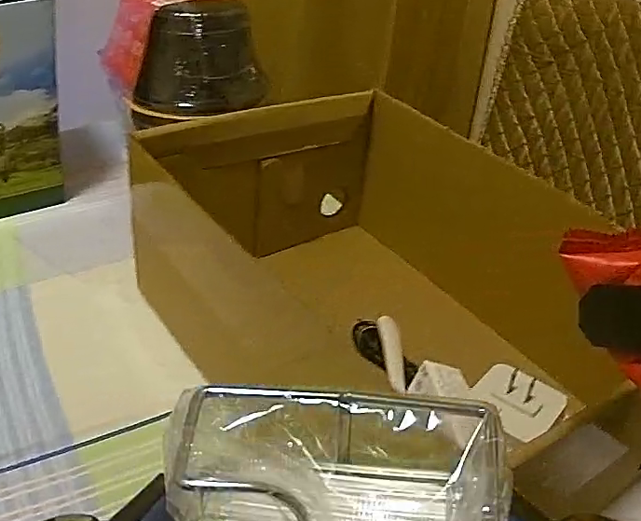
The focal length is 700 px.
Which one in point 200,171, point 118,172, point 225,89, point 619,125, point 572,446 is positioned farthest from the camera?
point 619,125

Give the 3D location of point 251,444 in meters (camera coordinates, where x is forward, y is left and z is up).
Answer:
(0.145, 0.015, -0.039)

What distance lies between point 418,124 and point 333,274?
13.7 cm

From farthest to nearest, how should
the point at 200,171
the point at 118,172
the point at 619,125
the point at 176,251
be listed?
the point at 619,125 > the point at 118,172 > the point at 200,171 > the point at 176,251

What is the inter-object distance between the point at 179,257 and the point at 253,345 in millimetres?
90

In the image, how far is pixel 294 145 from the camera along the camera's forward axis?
53.0 centimetres

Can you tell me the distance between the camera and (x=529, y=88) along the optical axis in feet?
3.04

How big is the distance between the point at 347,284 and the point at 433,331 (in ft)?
0.26

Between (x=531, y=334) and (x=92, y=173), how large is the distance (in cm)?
44.4

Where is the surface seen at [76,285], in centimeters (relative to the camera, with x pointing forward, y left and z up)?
(51.8, 18.8, -1.7)

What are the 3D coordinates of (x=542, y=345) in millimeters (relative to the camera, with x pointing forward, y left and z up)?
(477, -158, -59)

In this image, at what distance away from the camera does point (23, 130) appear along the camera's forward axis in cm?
55.9

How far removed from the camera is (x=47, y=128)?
570 mm

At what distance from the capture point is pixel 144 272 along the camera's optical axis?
49.5cm

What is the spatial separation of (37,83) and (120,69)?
0.10 metres

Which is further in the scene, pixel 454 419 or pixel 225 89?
pixel 225 89

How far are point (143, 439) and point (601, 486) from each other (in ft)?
0.87

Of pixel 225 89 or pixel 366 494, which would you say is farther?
pixel 225 89

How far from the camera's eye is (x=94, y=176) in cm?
66.5

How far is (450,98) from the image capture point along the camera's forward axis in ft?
3.54

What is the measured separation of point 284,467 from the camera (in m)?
0.14

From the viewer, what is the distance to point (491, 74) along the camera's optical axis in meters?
1.06
